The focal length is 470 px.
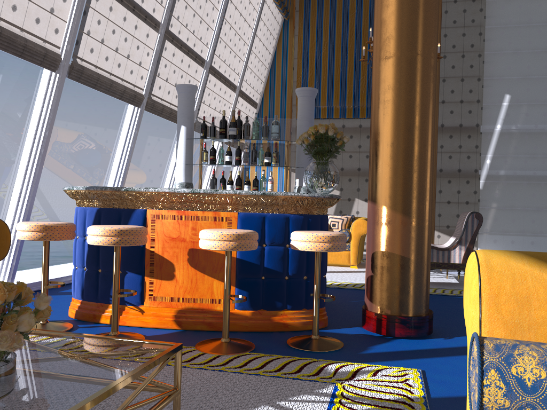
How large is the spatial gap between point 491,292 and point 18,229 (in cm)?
316

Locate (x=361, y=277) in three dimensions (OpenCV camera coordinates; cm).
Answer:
(109, 95, 665)

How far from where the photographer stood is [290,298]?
11.9ft

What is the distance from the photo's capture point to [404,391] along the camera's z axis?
246cm

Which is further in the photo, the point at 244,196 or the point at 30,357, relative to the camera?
the point at 244,196

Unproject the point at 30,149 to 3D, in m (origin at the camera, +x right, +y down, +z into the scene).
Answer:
(-2.42, -0.58, 4.53)

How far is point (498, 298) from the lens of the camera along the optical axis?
1253 millimetres

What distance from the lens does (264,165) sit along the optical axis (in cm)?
472

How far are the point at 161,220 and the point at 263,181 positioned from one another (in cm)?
145

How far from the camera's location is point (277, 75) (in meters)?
10.2

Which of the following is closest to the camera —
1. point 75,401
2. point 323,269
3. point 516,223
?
point 75,401

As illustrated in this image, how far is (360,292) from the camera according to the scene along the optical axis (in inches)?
216

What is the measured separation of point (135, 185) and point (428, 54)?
87.1 ft

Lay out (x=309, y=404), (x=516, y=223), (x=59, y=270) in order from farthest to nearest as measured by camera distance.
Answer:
1. (x=516, y=223)
2. (x=59, y=270)
3. (x=309, y=404)

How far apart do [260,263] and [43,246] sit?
1589 millimetres

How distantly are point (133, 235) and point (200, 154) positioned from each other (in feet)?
6.15

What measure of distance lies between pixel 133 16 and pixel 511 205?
742 centimetres

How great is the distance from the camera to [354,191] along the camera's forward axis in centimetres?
989

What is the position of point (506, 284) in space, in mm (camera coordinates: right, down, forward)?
(593, 198, 1264)

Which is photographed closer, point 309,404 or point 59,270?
point 309,404

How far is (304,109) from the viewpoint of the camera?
16.0ft

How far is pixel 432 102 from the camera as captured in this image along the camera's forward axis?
142 inches

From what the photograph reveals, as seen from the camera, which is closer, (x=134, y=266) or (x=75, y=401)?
(x=75, y=401)
